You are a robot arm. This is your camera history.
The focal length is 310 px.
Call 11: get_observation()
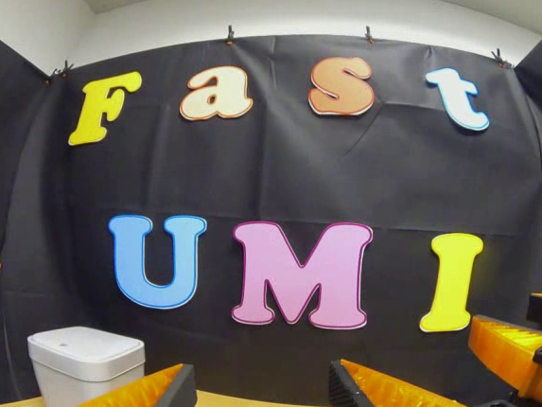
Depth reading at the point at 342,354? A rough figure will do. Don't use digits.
seventy-one centimetres
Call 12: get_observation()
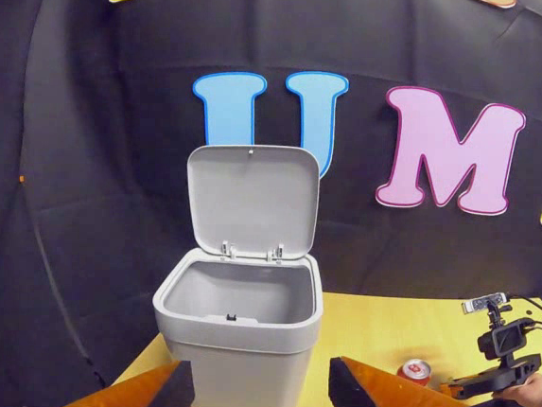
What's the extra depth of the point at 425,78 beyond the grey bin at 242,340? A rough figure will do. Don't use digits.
twenty-two centimetres
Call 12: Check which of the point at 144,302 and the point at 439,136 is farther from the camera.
the point at 144,302
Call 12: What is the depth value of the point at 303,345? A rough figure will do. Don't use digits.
thirty-one centimetres
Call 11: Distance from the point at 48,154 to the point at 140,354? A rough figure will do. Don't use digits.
ninety-two centimetres
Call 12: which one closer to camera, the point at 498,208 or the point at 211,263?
the point at 211,263
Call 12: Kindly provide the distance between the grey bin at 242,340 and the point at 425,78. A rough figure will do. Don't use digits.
sixty-four centimetres
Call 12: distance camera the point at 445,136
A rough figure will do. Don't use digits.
fifty-eight centimetres
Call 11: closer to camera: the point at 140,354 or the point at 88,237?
the point at 140,354
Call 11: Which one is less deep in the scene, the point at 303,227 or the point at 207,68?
the point at 303,227
